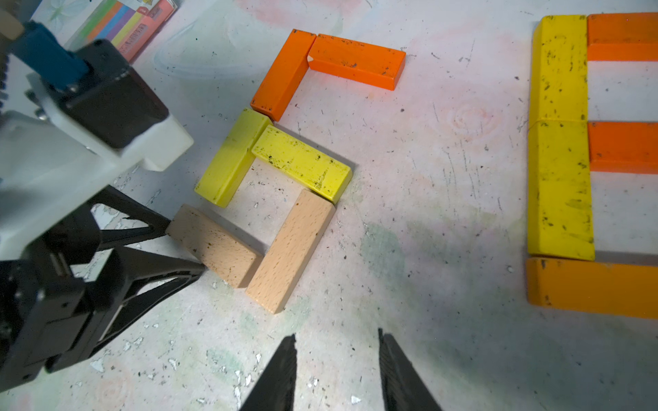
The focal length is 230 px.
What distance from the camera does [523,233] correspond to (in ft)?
0.536

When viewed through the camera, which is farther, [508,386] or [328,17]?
[328,17]

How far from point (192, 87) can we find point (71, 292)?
9.38 inches

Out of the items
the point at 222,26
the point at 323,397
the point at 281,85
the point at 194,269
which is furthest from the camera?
the point at 222,26

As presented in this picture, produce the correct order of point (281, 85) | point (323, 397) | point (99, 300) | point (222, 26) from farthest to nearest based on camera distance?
point (222, 26)
point (281, 85)
point (323, 397)
point (99, 300)

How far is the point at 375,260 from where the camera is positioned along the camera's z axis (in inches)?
7.05

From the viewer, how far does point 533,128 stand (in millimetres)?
171

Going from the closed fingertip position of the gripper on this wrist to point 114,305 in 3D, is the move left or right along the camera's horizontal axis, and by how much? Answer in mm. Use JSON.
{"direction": "left", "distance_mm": 119}

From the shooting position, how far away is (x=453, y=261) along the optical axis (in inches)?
6.60

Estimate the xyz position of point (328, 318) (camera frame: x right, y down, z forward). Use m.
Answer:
(-0.002, 0.075, 0.176)

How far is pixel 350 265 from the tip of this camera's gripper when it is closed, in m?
0.089

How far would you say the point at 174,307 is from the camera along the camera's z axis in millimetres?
202

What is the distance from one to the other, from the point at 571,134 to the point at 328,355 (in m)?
0.224

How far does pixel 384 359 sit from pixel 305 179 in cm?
14.0

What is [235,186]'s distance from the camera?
0.218m

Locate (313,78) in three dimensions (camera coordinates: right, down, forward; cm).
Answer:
(-1.8, -12.7, 23.6)

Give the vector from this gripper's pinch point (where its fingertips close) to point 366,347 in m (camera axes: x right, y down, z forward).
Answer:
(0.025, 0.039, 0.070)

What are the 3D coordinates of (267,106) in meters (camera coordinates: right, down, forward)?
(-0.060, -0.094, 0.220)

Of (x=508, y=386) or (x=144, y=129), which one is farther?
(x=508, y=386)

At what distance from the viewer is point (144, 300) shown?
0.159 metres

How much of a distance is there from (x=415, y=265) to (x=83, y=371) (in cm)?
29.8

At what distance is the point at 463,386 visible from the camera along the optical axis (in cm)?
14.8

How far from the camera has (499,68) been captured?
0.650ft

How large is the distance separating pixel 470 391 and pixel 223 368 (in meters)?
0.176

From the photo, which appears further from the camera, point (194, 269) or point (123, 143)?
point (194, 269)

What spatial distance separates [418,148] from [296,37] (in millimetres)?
162

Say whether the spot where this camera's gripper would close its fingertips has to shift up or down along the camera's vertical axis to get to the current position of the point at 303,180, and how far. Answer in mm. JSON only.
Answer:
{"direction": "up", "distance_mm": 75}
